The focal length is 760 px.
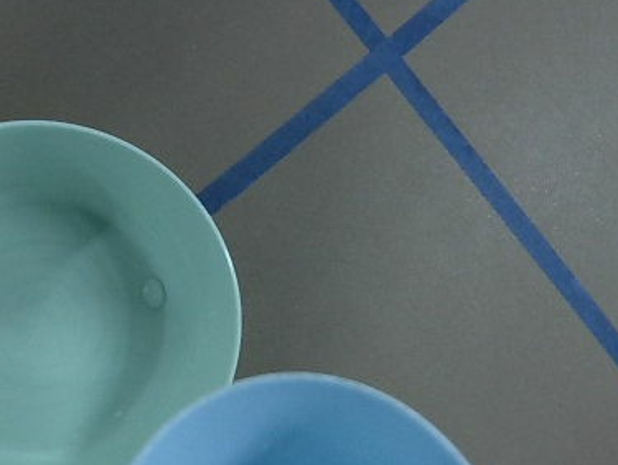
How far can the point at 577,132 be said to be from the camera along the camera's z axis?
1.108 ft

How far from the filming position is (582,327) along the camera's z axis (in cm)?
32.6

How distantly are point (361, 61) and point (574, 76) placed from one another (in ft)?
0.32

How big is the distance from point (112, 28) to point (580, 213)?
0.21m

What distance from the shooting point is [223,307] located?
0.24 m

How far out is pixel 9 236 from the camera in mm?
248

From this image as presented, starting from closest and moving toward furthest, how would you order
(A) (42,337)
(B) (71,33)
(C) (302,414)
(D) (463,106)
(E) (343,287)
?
(C) (302,414) → (A) (42,337) → (B) (71,33) → (E) (343,287) → (D) (463,106)

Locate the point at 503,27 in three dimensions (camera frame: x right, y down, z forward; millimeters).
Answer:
(82, -87, 332)

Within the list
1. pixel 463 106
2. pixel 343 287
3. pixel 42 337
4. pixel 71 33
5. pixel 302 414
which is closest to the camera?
pixel 302 414

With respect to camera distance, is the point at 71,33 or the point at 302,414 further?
the point at 71,33

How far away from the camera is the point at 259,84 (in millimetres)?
293

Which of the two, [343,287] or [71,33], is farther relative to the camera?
[343,287]

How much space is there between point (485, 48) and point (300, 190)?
104 millimetres

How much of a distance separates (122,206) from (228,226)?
0.151ft

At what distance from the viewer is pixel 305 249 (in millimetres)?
290

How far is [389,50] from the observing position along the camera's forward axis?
313 millimetres

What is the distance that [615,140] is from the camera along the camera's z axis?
344mm

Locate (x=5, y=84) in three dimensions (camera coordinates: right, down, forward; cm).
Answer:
(-10.7, -5.2, 26.1)

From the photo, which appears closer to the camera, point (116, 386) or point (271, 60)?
point (116, 386)

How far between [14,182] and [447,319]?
172 mm

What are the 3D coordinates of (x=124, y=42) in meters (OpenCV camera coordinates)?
(-0.068, -0.071, 0.277)

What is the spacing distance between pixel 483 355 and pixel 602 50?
14.6 cm

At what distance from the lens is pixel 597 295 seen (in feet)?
1.08
